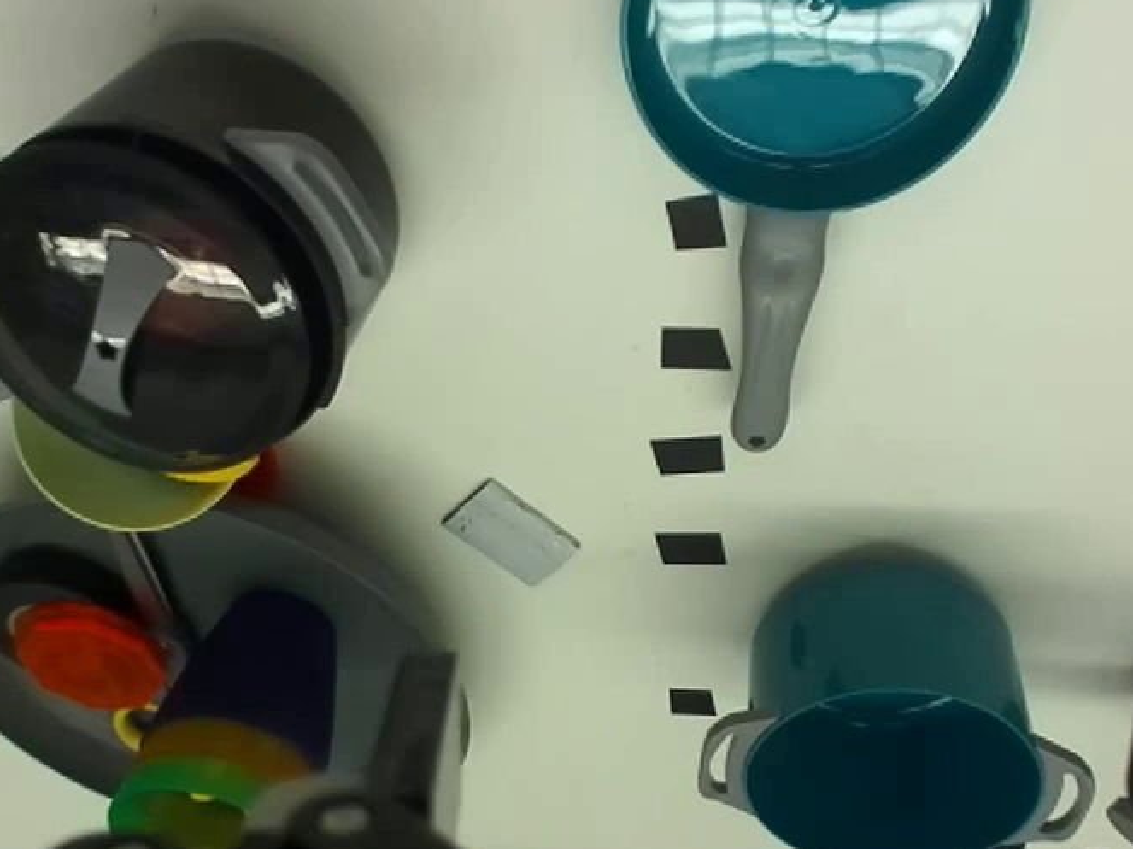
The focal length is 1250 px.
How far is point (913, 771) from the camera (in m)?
0.544
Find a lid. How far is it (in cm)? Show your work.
Location: (142, 304)
Endpoints: (2, 161), (279, 437)
Apparent size = √((279 − 2)² + (437 − 161)²) = 391 px
Real size ≈ 11.0 cm
Distance = focal length × real size ÷ apparent size = 1250 × 11.0 ÷ 391 = 35.2 cm
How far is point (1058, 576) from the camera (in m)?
0.522
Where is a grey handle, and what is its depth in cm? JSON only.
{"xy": [781, 245], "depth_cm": 41.1}
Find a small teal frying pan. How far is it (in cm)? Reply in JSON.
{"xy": [826, 31], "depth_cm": 37.6}
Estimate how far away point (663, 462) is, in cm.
50.6
